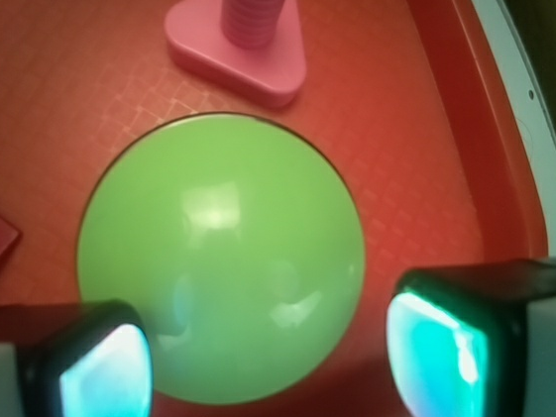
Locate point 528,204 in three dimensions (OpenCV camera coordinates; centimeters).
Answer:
(9.1, -0.1, 11.4)

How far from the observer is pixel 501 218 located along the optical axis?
0.396 ft

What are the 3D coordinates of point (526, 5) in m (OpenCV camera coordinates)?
(0.121, -0.098, 0.143)

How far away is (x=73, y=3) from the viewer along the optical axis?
107 mm

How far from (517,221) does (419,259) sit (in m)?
0.038

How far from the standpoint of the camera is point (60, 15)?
0.106 m

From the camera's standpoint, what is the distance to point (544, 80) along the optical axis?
145mm

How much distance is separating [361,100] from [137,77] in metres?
0.082

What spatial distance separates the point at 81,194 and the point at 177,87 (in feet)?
0.158

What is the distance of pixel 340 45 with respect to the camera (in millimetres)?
124

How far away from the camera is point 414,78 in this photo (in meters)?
0.129

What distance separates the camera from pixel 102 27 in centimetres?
10.8

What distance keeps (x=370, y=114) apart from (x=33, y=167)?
0.119m

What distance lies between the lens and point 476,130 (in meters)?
0.122

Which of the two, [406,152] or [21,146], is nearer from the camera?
[21,146]

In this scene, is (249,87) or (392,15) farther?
(392,15)
